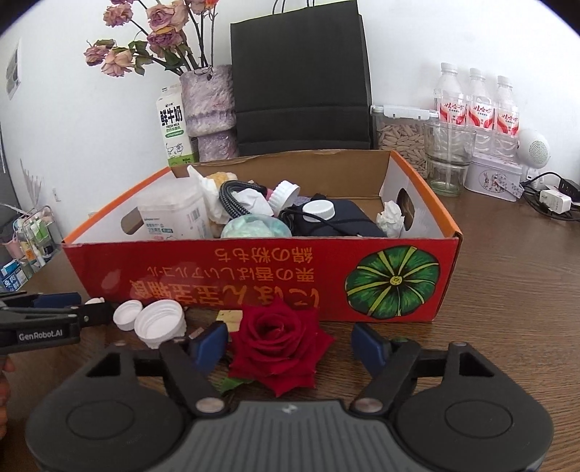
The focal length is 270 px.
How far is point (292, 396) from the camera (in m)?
0.14
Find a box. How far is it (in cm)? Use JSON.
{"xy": [254, 276], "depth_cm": 16.9}
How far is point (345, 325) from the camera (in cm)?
18.4
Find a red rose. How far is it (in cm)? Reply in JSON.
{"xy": [279, 349], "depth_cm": 13.6}
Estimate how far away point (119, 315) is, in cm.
19.6
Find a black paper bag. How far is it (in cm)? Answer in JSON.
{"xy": [301, 84], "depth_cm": 39.7}
